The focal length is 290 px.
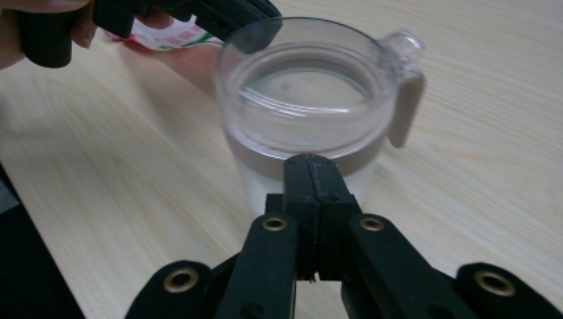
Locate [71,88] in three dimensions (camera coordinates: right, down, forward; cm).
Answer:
(-21.7, -7.3, 29.6)

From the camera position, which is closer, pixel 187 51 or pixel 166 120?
pixel 166 120

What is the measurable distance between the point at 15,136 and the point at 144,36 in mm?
147

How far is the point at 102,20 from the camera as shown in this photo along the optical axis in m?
0.160

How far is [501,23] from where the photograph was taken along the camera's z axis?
323 mm

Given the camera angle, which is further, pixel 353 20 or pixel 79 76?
pixel 353 20

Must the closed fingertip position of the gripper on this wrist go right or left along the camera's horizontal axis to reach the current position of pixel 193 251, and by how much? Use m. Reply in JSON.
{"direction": "left", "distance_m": 0.065}

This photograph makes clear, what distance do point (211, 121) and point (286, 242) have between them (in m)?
0.207

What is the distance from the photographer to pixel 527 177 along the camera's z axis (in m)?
0.203

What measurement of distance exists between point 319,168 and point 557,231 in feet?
0.608

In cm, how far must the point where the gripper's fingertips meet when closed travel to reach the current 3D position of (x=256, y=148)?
2.5

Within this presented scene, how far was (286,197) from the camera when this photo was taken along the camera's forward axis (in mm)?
78

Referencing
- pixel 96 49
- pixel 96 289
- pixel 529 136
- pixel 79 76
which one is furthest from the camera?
pixel 96 49

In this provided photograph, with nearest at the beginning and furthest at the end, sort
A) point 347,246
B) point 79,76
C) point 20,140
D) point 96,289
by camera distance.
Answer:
1. point 347,246
2. point 96,289
3. point 20,140
4. point 79,76

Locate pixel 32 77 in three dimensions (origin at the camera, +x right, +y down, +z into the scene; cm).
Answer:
(-27.0, -8.9, 31.2)

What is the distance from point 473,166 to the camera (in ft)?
0.691

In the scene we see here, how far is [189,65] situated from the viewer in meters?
0.307

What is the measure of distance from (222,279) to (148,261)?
144 mm

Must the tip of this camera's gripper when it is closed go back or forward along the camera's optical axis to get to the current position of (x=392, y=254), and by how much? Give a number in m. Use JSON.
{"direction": "back", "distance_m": 0.053}

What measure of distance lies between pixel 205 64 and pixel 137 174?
143 mm

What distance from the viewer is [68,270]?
0.182 metres

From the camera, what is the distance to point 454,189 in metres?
0.200

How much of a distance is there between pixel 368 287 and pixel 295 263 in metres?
0.015

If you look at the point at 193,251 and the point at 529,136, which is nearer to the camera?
the point at 193,251

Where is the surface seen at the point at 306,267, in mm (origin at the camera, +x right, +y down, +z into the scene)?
(7, 29, 78)

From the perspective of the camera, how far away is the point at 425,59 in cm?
29.1

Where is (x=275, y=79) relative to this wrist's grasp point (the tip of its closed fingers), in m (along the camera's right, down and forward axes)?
(-0.011, -0.044, 0.024)
